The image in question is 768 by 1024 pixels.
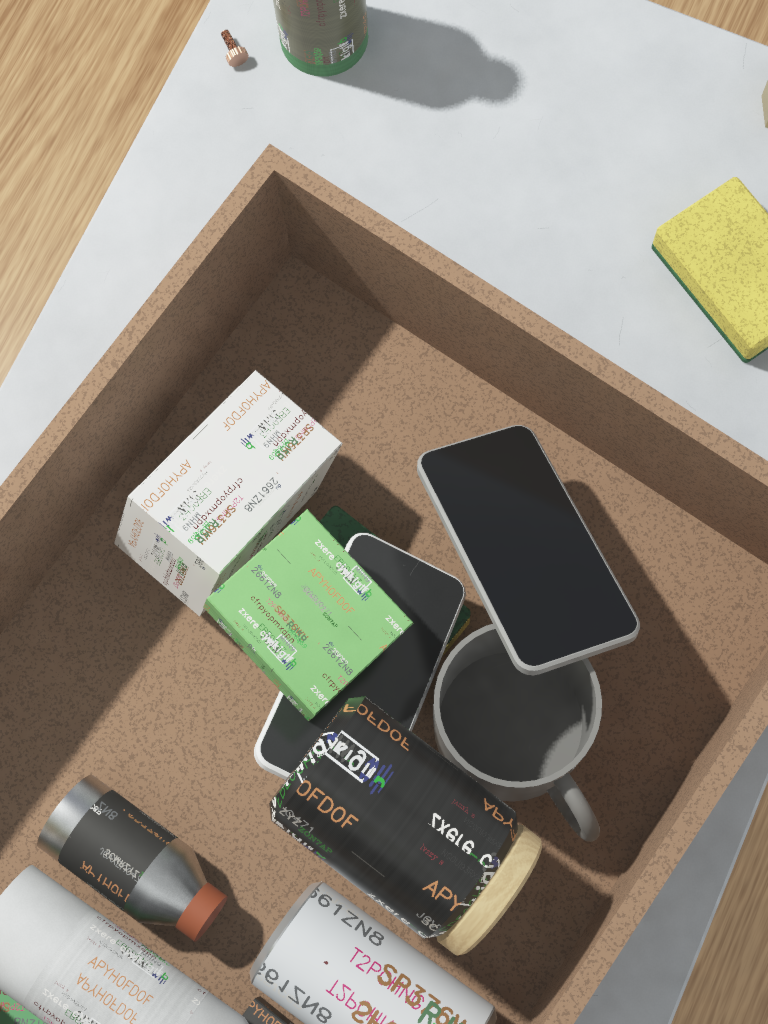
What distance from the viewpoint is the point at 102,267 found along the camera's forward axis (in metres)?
1.024

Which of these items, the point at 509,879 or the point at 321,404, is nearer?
the point at 509,879

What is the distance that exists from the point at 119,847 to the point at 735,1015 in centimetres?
101.1

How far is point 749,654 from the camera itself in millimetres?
947

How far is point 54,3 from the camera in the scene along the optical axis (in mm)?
2012

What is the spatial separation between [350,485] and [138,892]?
26.9 cm

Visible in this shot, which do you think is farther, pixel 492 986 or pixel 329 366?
pixel 329 366

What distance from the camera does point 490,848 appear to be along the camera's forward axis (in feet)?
2.558

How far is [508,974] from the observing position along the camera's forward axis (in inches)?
35.65

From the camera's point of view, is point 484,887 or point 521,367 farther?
point 521,367

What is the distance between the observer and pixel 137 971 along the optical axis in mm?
829

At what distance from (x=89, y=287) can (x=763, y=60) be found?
0.457 meters

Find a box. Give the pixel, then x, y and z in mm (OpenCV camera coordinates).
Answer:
(225, 491), at (-86, -11, 882)

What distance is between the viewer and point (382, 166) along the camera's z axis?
1036mm

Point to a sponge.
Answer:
(723, 263)

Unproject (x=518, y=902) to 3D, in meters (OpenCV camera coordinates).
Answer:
(0.076, 0.220, 0.915)

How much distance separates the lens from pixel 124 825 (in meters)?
0.888

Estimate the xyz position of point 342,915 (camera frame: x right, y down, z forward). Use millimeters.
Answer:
(-22, 215, 863)

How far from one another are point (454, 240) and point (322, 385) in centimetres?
12.7
